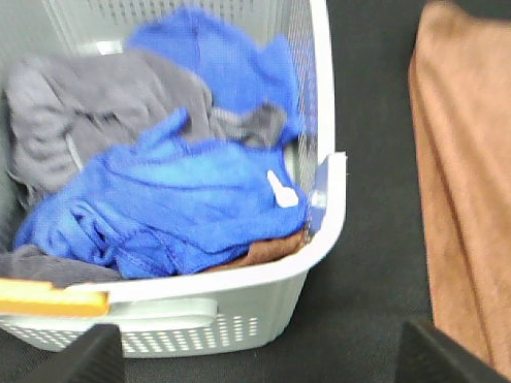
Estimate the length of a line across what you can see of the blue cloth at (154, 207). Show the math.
True span ≈ 20.3 cm
Edge pixels: (49, 254), (281, 151)
Span in pixels = sqrt((281 - 49)^2 + (254 - 151)^2) = 254 px
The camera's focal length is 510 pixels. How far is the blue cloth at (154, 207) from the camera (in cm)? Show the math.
Distance = focal length * true span / span in pixels = 510 * 20.3 / 254 = 40.8 cm
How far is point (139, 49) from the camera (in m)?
0.51
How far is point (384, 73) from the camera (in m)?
0.57
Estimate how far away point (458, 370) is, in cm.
9.3
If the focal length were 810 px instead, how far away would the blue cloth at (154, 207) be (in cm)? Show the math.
Distance = focal length * true span / span in pixels = 810 * 20.3 / 254 = 64.7 cm
